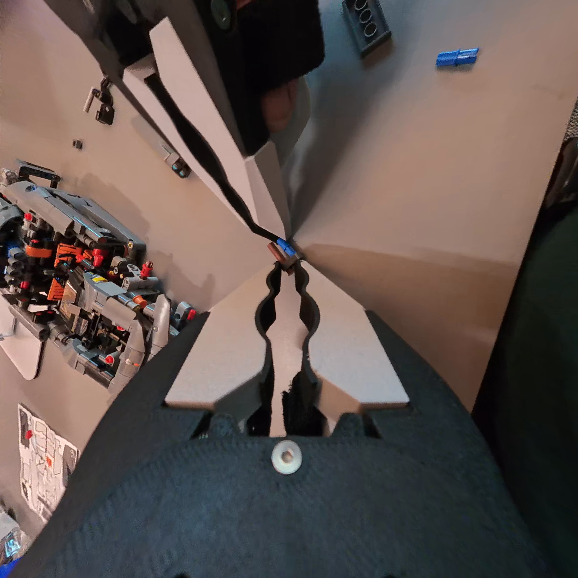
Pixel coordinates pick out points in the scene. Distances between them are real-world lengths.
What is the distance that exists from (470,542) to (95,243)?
0.25 metres

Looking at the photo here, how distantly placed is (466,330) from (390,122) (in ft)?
0.37

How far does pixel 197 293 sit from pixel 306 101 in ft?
0.47

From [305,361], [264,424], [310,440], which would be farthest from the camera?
[264,424]

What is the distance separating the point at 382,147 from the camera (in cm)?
13.0

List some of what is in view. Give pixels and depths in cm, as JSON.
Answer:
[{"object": "partly built grey model", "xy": [78, 281], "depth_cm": 18.8}, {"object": "beige table", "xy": [406, 187], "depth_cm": 12.6}, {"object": "loose blue pin", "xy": [456, 57], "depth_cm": 10.9}, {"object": "dark grey plate", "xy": [366, 25], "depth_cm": 12.7}, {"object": "instruction sheet", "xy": [43, 456], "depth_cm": 32.6}]

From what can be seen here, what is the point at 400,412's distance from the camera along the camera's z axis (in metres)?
0.06

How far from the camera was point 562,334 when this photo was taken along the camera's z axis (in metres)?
0.09

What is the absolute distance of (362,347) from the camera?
0.08 meters

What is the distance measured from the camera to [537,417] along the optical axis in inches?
3.68

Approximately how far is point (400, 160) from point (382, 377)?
0.371ft

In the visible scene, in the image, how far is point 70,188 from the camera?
262 millimetres

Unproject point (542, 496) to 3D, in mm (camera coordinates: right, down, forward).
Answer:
(93, 77, 89)

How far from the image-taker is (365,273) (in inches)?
5.40

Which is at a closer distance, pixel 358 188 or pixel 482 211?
pixel 482 211

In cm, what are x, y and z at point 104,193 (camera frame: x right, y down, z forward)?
(-18.0, -9.3, 23.6)

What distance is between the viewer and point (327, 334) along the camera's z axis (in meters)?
0.08

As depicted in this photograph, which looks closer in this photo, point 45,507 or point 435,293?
point 435,293
